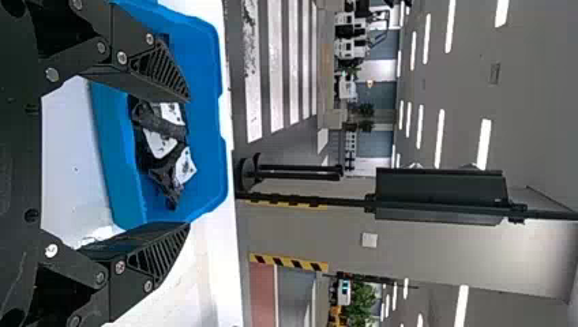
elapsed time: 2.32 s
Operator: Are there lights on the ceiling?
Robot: Yes, several bright ones.
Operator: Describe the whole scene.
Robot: The view is turned on its side, with black gripper fingers at the left around a blue bin that holds some black and white items on a white surface. Beyond it is a large indoor space with a striped floor, a dark pole, some green plants and rows of bright ceiling lights.
Operator: How far back from the lens is the point at column 436, row 196? Reply in plain English.
Robot: The point at column 436, row 196 is at a depth of 1.71 m.
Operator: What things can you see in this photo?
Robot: There are black gripper fingers, a blue bin with black and white items in it, a white surface, a dark pole with a panel on it, plants, and ceiling lights.
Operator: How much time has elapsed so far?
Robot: The elapsed time is 2.32 s.
Operator: Is the spot at column 236, row 68 nearer than 5 m to the camera or not? Yes or no?
Robot: Yes.
Operator: What distance separates the spot at column 525, row 240 from the point at column 436, row 196? Reply in plain English.
Robot: A straight line from the spot at column 525, row 240 to the point at column 436, row 196 would be 1.22 m long.
